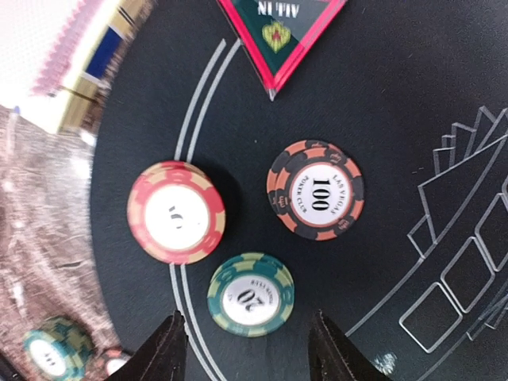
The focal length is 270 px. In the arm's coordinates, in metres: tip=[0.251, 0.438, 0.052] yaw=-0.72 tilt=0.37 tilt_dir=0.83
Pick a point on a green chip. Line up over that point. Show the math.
Green chip: at (262, 257)
Going straight down, the gripper lands at: (247, 300)
Offset right in the image: about 0.007 m
Offset up in the image: about 0.021 m
Image right, in the arm's axes = (cos(yaw), sin(yaw)) = (cos(-0.72), sin(-0.72)) = (0.752, -0.659)
Image up, in the arm's axes = (-sin(yaw), cos(yaw)) = (0.659, 0.752)
Move = offset right * image right + offset up * image up = 0.007 * (0.752, -0.659) + 0.021 * (0.659, 0.752) = (0.019, 0.011) m
New position = tip + move = (0.251, 0.438) + (0.019, 0.011) = (0.270, 0.449) m
Distance to move = sqrt(0.019^2 + 0.011^2) = 0.022 m
Lined up to begin with (within 0.02 m)? 0.022 >= 0.02, so no
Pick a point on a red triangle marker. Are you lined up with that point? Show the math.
Red triangle marker: at (278, 32)
Going straight down, the gripper lands at: (247, 300)
Offset right in the image: about 0.014 m
Offset up in the image: about 0.123 m
Image right, in the arm's axes = (cos(yaw), sin(yaw)) = (cos(-0.72), sin(-0.72)) = (0.752, -0.659)
Image up, in the arm's axes = (-sin(yaw), cos(yaw)) = (0.659, 0.752)
Move = offset right * image right + offset up * image up = 0.014 * (0.752, -0.659) + 0.123 * (0.659, 0.752) = (0.092, 0.083) m
New position = tip + move = (0.251, 0.438) + (0.092, 0.083) = (0.343, 0.521) m
Distance to move = sqrt(0.092^2 + 0.083^2) = 0.124 m
Lined up (within 0.02 m)? 0.124 >= 0.02, so no
